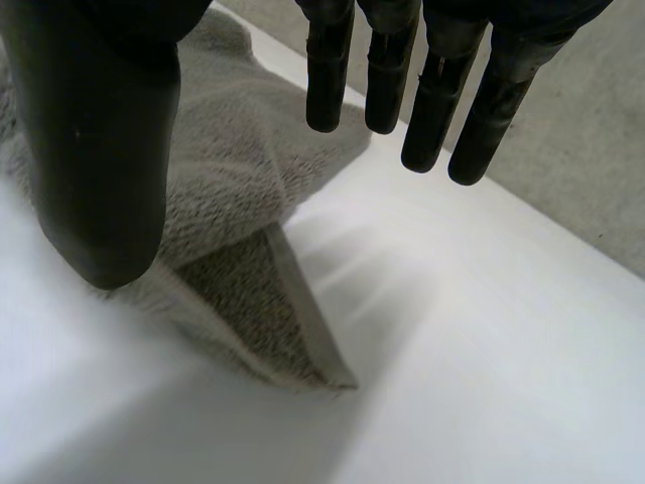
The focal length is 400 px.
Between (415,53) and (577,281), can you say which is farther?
(415,53)

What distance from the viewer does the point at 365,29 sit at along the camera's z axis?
640 mm

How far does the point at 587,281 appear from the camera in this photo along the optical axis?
1.455 feet

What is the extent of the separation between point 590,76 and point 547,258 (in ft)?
0.83

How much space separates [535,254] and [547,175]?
179 millimetres

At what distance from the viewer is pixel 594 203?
0.54m

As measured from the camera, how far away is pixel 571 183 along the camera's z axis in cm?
54.7

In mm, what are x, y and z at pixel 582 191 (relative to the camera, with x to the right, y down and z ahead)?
(363, -66, 543)

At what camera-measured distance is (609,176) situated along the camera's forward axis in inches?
20.56

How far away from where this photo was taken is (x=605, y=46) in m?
0.49

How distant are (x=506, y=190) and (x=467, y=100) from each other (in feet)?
0.48

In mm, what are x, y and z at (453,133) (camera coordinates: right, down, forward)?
(206, -162, 610)

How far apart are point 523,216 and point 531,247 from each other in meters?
0.09

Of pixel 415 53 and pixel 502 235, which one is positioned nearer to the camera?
pixel 502 235

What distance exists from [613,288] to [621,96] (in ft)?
0.80

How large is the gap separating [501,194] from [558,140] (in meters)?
0.10

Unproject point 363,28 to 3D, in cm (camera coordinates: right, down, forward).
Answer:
(7.2, -34.0, 63.9)

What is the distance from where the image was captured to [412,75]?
2.040 feet

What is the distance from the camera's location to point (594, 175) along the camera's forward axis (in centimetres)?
53.1

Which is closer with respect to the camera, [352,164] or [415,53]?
[352,164]

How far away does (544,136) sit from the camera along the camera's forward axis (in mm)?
549
